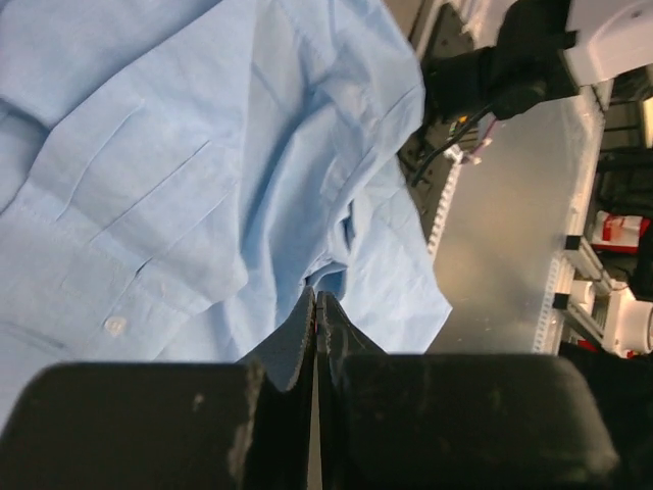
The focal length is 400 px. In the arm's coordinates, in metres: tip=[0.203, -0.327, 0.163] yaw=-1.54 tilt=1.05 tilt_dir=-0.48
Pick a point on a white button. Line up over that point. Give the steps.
White button: pixel (114, 324)
Going straight down, the gripper lands at: (201, 276)
Offset right in the picture ≈ -0.040 m
Offset up in the picture ≈ -0.026 m
Picture right, in the arm's axes = (cos(yaw), sin(yaw)) = (cos(-1.54), sin(-1.54)) = (0.031, -1.000)
Picture up, in the arm's axes = (-sin(yaw), cos(yaw)) = (1.000, 0.031)
Move = offset right × picture right + offset up × picture up = -0.040 × (0.031, -1.000) + (-0.026) × (1.000, 0.031) = (-0.027, 0.039) m
Target = tip + move = (0.203, -0.327) + (-0.027, 0.039) = (0.176, -0.288) m
Length of the move = √((-0.027)² + 0.039²) = 0.047 m
Lined up to begin with (within 0.02 m)? 0.047 ≥ 0.02, so no
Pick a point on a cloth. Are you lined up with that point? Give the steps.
Cloth: pixel (198, 163)
Going straight down, the gripper lands at: (201, 276)
Offset right in the picture ≈ -0.002 m
Offset up in the picture ≈ 0.064 m
Picture right, in the arm's axes = (cos(yaw), sin(yaw)) = (cos(-1.54), sin(-1.54)) = (0.031, -1.000)
Picture up, in the arm's axes = (-sin(yaw), cos(yaw)) = (1.000, 0.031)
Move = offset right × picture right + offset up × picture up = -0.002 × (0.031, -1.000) + 0.064 × (1.000, 0.031) = (0.064, 0.004) m
Target = tip + move = (0.203, -0.327) + (0.064, 0.004) = (0.267, -0.323) m
Length of the move = √(0.064² + 0.004²) = 0.064 m
Lined up (within 0.02 m)? 0.064 ≥ 0.02, so no
